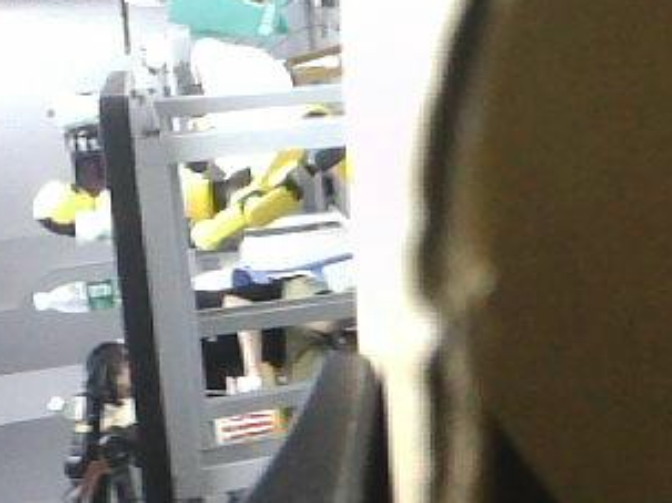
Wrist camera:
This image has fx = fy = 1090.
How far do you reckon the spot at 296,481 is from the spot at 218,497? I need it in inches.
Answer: 76.9 in
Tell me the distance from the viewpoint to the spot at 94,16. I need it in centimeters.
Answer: 526.1 cm
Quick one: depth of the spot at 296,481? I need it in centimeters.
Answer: 9.1 cm
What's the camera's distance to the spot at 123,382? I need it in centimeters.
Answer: 271.2 cm
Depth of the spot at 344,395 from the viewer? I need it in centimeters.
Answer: 10.6 cm
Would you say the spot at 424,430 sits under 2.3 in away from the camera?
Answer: No
